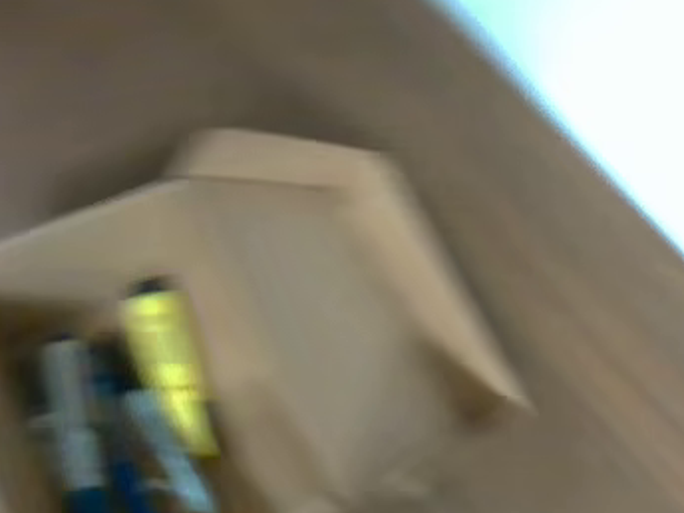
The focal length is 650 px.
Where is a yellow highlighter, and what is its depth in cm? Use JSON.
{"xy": [154, 309], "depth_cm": 40.6}
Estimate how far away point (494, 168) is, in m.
0.498
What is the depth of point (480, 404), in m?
0.441
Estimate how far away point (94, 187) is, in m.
0.435
